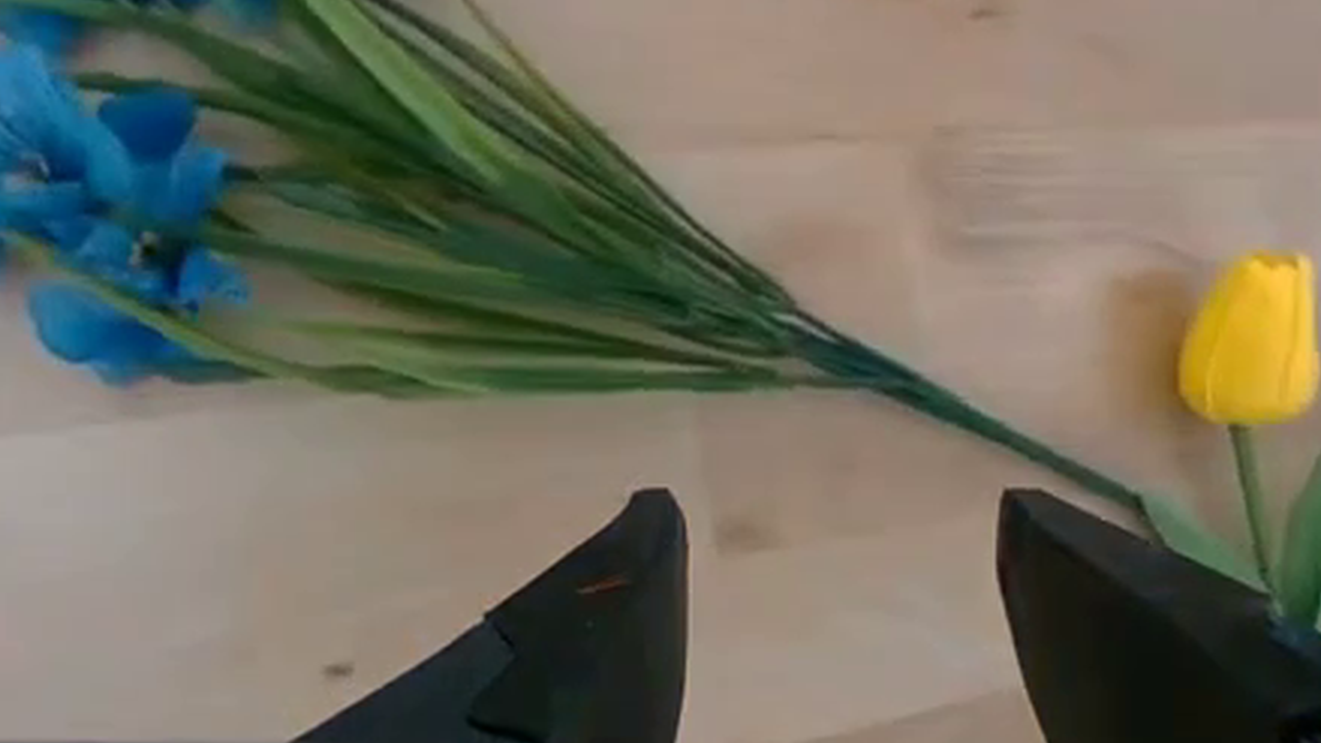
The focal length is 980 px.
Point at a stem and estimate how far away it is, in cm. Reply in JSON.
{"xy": [1238, 428], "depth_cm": 27.0}
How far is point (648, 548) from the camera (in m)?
0.087
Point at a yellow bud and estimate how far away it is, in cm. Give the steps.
Pixel: (1253, 359)
Edges: (1250, 254), (1250, 422)
Size in pixels = 422 - 254 = 168 px
Real size ≈ 4.3 cm
Distance from the camera = focal length × real size / size in pixels = 980 × 4.3 / 168 = 25.1 cm
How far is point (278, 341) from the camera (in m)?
0.197
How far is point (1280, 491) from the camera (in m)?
0.278
